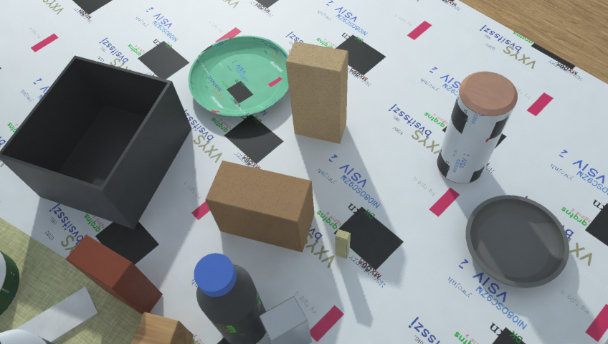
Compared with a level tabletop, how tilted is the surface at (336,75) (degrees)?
Approximately 90°.
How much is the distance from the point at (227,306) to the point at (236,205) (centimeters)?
Approximately 11.8 cm.
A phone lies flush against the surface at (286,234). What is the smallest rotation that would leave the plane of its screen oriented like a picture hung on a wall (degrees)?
Approximately 0°.
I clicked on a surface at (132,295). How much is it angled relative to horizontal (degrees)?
Approximately 90°.
